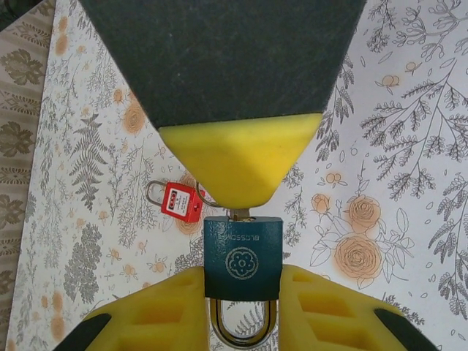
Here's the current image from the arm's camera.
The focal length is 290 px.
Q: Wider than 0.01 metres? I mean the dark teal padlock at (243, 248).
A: Yes.
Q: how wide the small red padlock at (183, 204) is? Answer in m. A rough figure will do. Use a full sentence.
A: Side to side, the width of the small red padlock at (183, 204) is about 0.04 metres.
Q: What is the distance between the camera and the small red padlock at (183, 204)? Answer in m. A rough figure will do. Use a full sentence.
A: The depth of the small red padlock at (183, 204) is 0.33 metres.
